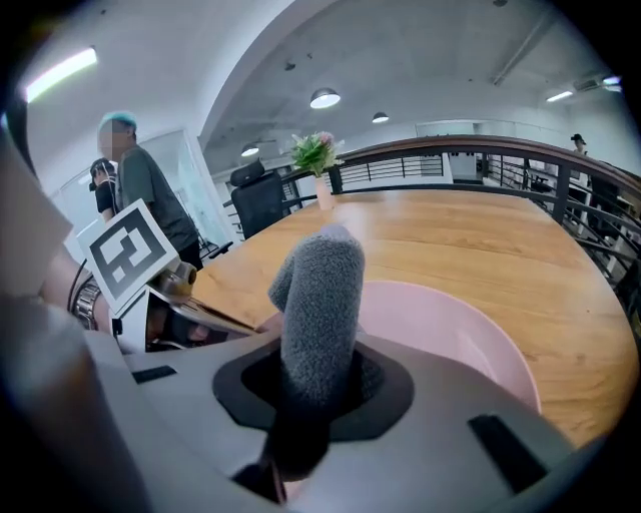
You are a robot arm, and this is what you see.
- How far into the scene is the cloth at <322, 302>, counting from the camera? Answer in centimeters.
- The cloth at <322, 302> sits about 6.7 centimeters away.
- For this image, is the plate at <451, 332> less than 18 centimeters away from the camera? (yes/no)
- Yes
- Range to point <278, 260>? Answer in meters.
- Maybe 0.344 meters.
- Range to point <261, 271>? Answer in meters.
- About 0.323 meters.
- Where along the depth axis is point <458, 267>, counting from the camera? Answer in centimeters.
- I'd estimate 17.8 centimeters.
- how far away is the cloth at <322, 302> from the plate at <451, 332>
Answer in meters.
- Just about 0.130 meters.
